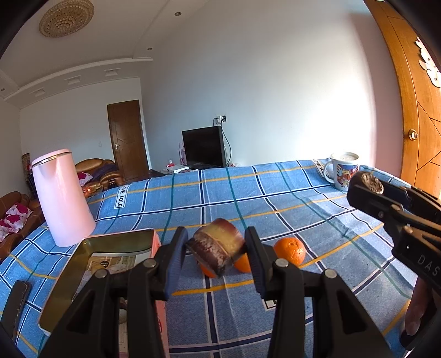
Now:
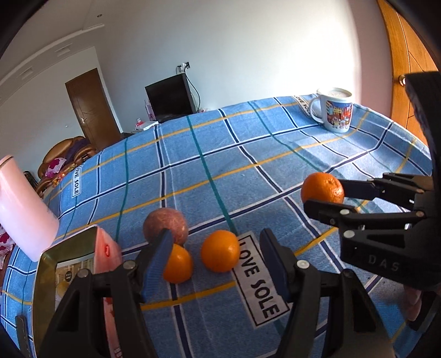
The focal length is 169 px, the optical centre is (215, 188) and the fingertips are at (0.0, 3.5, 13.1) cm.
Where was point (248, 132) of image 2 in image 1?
[272, 187]
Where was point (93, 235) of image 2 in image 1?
[145, 236]
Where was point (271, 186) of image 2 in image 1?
[285, 226]
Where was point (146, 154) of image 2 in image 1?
[190, 191]
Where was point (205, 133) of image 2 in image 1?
[239, 183]
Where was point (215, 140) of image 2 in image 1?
[247, 190]
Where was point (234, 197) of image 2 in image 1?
[257, 230]
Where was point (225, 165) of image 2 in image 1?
[252, 209]
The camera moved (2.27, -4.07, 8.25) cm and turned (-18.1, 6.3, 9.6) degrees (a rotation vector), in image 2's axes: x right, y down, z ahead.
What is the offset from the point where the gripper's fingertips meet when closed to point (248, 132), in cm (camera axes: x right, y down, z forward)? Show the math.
Same point in image 1: (272, 187)
Lens distortion: small
With the camera's turn undone = (272, 187) rotated by (18.1, -6.3, -9.6) degrees = (249, 124)
Shift in y = 124 - 132 = -8 px, too small to triangulate
Estimated depth ≈ 33.8 cm
Right of the camera ≈ 6.8 cm
Down from the camera ≈ -11.9 cm
Offset = (right, down, depth) - fingertips = (6.8, -11.9, 33.8) - (0.0, 3.5, 13.1) = (6.8, -15.4, 20.7) cm
Would closing now pinch that exact spot? no
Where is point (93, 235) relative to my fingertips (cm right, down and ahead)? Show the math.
Same point in image 1: (145, 236)
Lens distortion: too large to triangulate
Estimated depth ≈ 16.9 cm
Right of the camera ≈ -15.8 cm
Down from the camera ≈ 6.0 cm
Offset = (right, down, depth) - fingertips = (-15.8, 6.0, 16.9) - (0.0, 3.5, 13.1) = (-15.8, 2.5, 3.8) cm
Would closing now pinch that exact spot? no
